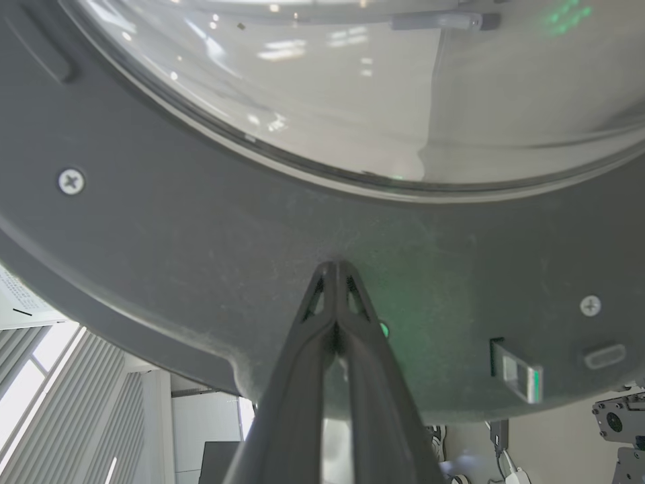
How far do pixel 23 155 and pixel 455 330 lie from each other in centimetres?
14.7

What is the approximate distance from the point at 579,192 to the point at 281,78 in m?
0.109

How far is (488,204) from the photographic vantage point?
4.37 inches

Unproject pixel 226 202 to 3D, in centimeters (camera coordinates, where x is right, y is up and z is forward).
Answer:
(-3.0, 1.2, 10.4)

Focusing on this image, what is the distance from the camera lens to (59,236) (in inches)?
3.98

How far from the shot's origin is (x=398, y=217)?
4.23 inches

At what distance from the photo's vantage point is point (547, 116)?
117 mm

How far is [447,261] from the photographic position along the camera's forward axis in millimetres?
108

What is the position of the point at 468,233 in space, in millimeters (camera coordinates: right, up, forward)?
(48, 3, 109)

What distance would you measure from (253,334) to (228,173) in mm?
52

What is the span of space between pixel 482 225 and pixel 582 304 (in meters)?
0.050

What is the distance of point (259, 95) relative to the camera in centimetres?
11.1

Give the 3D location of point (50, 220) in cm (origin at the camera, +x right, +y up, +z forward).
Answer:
(-8.5, 0.7, 10.0)

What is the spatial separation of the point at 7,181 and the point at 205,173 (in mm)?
59

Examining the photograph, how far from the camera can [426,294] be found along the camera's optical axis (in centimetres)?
10.9

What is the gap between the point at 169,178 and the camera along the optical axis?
0.102 m

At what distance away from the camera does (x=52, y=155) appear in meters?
0.098
